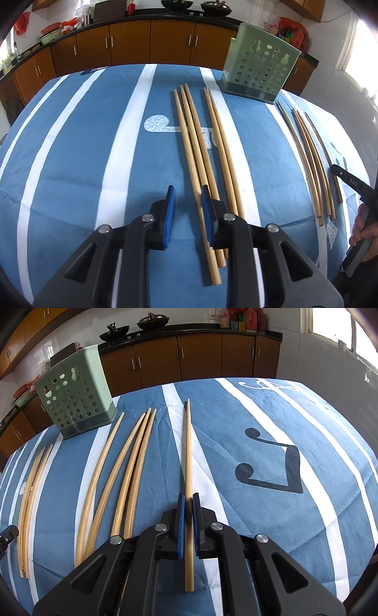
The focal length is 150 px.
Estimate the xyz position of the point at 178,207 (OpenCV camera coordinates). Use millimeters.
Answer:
(-9, 47, 124)

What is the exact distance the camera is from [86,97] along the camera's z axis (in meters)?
0.197

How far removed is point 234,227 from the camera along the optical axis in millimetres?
66

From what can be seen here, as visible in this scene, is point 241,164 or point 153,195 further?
point 241,164

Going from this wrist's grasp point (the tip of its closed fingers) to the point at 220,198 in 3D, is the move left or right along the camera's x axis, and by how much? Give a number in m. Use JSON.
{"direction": "right", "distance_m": 0.031}

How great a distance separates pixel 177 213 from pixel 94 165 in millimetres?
101

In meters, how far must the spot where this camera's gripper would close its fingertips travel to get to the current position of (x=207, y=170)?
0.031

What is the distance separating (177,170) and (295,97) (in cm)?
46.2

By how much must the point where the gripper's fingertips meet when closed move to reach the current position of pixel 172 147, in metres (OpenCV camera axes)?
(-0.018, -0.042, 0.030)

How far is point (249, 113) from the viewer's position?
0.229 meters

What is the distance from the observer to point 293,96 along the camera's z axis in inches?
13.87

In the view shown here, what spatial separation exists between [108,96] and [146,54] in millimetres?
1181

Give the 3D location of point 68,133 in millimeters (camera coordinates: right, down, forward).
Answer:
(-168, -30, 150)

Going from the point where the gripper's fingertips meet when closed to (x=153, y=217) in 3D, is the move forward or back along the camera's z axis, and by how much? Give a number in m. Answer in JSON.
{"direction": "back", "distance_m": 0.055}

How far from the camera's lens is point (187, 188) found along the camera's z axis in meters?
0.136

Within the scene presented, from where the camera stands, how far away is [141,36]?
2.886ft

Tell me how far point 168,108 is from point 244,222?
179 millimetres

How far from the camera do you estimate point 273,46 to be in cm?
16.1

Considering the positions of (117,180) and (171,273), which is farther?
(117,180)

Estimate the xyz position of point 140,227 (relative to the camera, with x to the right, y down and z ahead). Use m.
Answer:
(-0.025, 0.037, 0.066)

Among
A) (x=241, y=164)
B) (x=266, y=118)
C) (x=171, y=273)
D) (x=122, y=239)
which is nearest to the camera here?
(x=122, y=239)

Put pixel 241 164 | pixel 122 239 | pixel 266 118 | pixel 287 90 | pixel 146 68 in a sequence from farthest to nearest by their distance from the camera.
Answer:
pixel 287 90
pixel 146 68
pixel 266 118
pixel 241 164
pixel 122 239

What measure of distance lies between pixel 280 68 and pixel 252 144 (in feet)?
0.561

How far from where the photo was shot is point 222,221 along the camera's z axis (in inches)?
2.90

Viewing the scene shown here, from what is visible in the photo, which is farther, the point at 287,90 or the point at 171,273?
the point at 287,90

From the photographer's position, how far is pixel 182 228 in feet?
0.372

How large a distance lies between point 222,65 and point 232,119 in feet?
4.252
